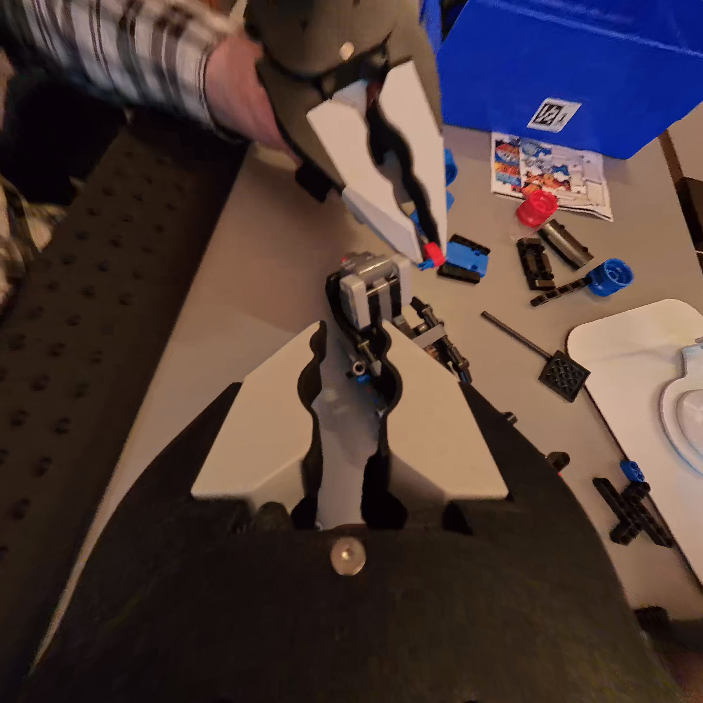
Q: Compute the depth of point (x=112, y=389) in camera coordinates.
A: 7.3 inches
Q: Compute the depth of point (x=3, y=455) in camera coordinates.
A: 6.5 inches
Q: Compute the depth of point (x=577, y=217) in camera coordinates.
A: 12.8 inches
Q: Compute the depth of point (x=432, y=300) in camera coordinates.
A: 10.4 inches
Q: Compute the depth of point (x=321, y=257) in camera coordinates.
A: 10.3 inches
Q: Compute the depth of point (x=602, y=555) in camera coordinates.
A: 2.1 inches
